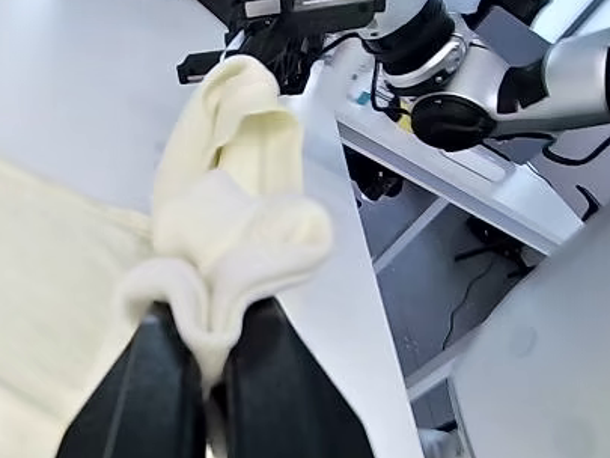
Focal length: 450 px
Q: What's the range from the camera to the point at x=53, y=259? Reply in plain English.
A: Maybe 25.8 cm.
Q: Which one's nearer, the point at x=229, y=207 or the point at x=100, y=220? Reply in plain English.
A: The point at x=229, y=207 is nearer the lens.
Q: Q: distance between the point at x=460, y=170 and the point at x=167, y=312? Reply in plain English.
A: Somewhere around 100.1 cm.
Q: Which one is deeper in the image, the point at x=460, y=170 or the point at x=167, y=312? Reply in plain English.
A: The point at x=460, y=170, by depth.
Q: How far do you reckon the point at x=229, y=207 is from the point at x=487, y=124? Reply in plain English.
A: Looks like 40.3 cm.
